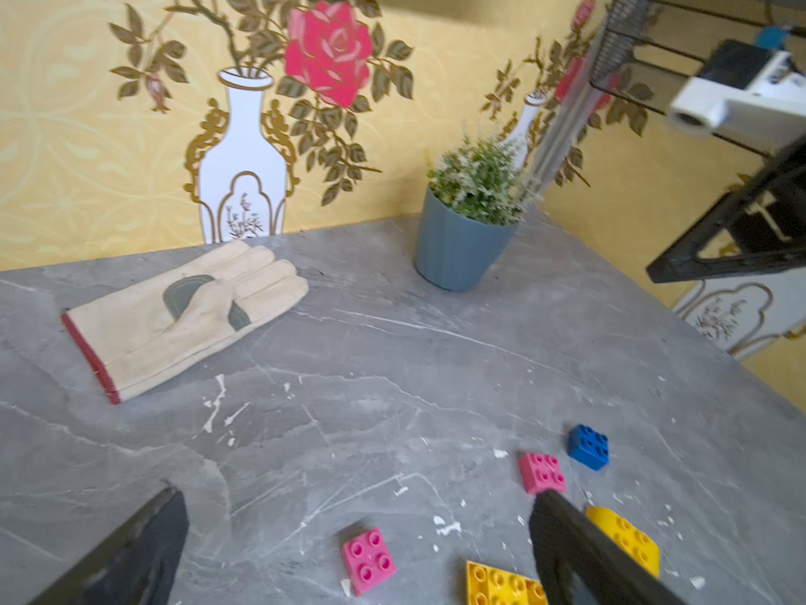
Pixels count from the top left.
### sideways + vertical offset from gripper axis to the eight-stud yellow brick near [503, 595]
11.6 centimeters right and 21.9 centimeters down.

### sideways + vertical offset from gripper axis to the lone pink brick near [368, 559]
1.2 centimeters right and 19.3 centimeters down.

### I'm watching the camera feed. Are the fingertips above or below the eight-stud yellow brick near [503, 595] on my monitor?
Above.

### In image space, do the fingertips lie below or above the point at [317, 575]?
Above.

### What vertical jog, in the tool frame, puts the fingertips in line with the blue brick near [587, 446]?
20.0 centimeters down.

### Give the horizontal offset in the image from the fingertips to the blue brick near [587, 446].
24.5 centimeters right.

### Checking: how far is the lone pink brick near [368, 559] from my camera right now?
Roughly 26.8 centimeters.

